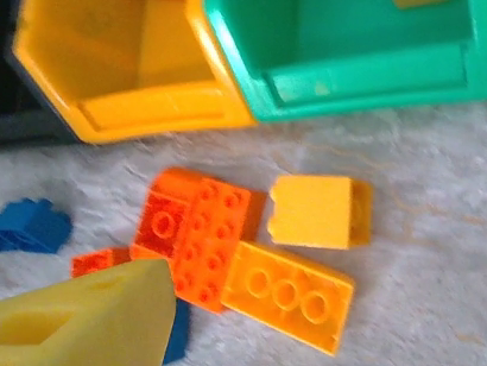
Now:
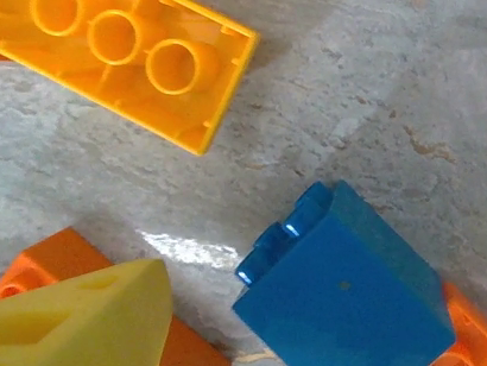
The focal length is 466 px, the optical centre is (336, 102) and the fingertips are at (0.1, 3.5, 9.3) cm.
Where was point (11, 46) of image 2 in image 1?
[238, 305]
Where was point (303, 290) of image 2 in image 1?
out of view
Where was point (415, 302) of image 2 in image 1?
out of view
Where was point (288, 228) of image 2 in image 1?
out of view
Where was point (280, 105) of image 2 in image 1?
[376, 319]
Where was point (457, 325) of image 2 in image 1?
out of view
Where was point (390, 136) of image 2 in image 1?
[441, 331]
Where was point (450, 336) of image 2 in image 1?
out of view
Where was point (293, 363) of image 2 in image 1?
out of view
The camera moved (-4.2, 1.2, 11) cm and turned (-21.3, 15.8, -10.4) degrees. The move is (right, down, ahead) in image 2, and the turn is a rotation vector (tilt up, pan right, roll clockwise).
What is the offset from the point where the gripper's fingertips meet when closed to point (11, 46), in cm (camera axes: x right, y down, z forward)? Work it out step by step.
Same point in image 1: (238, 305)
Lens distortion: small
Corrected for the turn = (238, 305) rotated by (21.3, -15.8, 10.4) degrees = (84, 98)
Parallax in x = 84 - 11 = 73 px
Pixels from centre = 84 - 336 = -252 px
Depth = (focal length · move right - pixels from centre · move ahead) / parallax = (466 · (-4.2) - (-252) · 11) / 73 = (-1957.2 - (-2772)) / 73 = 814.8 / 73 = 11.2 cm
Right of the camera ≈ -8.0 cm
Down from the camera ≈ -1.3 cm
Offset = (right, down, depth) - fingertips = (-8.0, -1.3, 11.2) - (0.1, 3.5, 9.3) = (-8.1, -4.8, 1.9) cm
If I closed now, would that point be between the fingertips? no
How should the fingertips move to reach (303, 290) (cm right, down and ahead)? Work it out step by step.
Same point in image 1: out of view, so can't triangulate
Estimated depth ≈ 10.6 cm
Right of the camera = (x - centre x) · depth / focal length = (303 - 336) · 10.6 / 466 = -0.8 cm
Down from the camera = (y - centre y) · depth / focal length = (290 - 102) · 10.6 / 466 = 4.3 cm
Offset = (right, down, depth) - fingertips = (-0.8, 4.3, 10.6) - (0.1, 3.5, 9.3) = (-0.9, 0.8, 1.3) cm
If I closed now, would that point be between the fingertips? maybe
